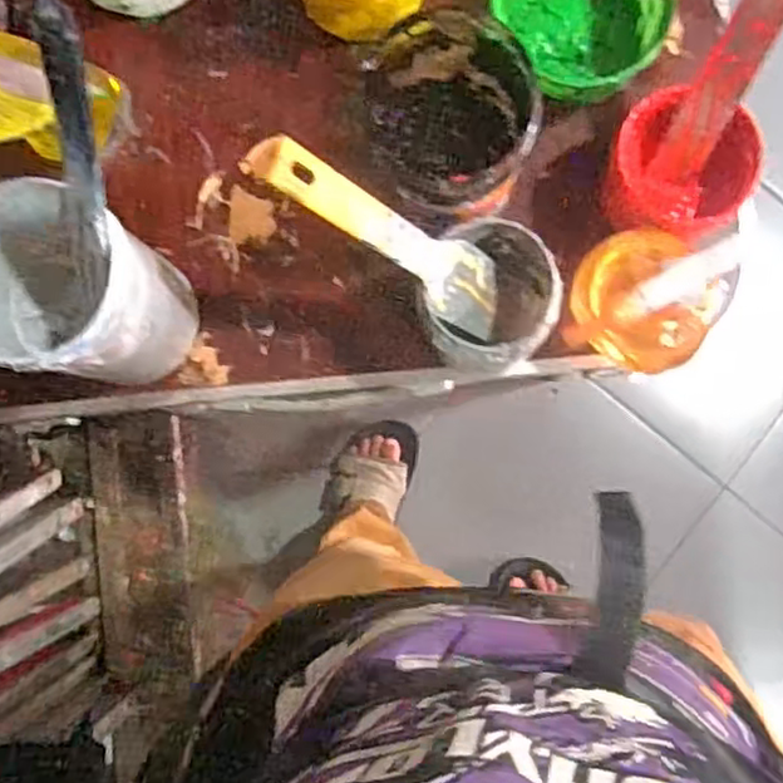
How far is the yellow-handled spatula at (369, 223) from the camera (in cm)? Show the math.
Endpoints: (262, 140), (496, 311)
Physical size ~ 15.5 cm
Size in the image = sqrt((496 - 262)**2 + (311 - 140)**2) = 290 px
Focal length ~ 820 px
Distance = focal length * physical size / size in the image = 820 * 15.5 / 290 = 43.8 cm
